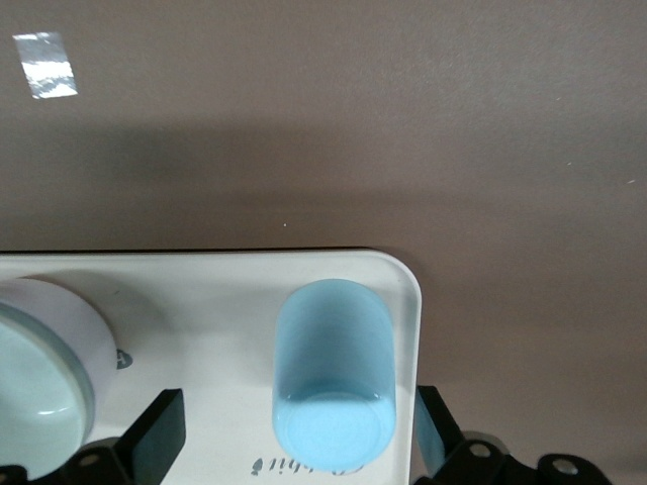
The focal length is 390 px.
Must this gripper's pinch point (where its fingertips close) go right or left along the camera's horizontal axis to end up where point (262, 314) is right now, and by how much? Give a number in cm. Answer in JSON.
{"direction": "left", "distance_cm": 3.2}

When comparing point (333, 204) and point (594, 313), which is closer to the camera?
point (333, 204)

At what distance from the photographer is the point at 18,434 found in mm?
209

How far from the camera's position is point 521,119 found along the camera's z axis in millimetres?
218

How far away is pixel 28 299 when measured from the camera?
0.712ft

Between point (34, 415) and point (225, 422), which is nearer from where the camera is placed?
point (34, 415)

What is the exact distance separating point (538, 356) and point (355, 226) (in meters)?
0.16

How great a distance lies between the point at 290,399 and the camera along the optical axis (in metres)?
0.17

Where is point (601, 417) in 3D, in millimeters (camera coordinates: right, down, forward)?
(203, 127, 288)

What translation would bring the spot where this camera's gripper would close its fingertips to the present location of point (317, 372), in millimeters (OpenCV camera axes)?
(6, -5, 13)

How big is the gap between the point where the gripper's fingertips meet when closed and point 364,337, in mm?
54

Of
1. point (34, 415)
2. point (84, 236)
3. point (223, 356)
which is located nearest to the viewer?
point (34, 415)

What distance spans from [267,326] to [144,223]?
101 millimetres

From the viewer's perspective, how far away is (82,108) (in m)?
0.22

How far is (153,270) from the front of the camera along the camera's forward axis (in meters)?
0.25

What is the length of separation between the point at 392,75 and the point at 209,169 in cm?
11.5

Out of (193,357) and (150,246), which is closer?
(150,246)

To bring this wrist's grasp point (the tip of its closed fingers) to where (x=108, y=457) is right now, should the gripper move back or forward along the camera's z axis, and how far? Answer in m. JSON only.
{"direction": "back", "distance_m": 0.060}

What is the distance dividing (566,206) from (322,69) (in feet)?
0.54

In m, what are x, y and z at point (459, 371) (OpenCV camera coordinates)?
(0.093, 0.088, 0.275)

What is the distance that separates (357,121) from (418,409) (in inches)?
5.95

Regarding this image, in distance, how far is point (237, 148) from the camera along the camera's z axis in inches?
8.81

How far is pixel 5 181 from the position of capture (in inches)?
9.05

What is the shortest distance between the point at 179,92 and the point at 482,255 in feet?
0.67

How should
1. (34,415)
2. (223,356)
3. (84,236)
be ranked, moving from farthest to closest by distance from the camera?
(223,356), (84,236), (34,415)

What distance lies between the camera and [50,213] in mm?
236

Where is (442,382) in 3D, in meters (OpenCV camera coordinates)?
(0.082, 0.096, 0.278)
